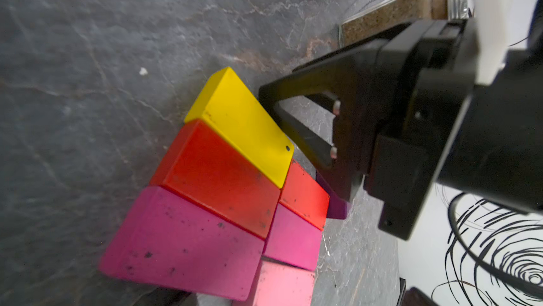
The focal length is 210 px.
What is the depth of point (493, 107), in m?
0.074
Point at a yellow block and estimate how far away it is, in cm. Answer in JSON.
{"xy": [226, 106], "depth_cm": 9.9}
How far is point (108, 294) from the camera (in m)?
0.074
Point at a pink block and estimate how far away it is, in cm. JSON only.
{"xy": [175, 247], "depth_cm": 7.8}
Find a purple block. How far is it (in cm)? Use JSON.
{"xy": [294, 238], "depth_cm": 13.9}
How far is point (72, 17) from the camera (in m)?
0.069
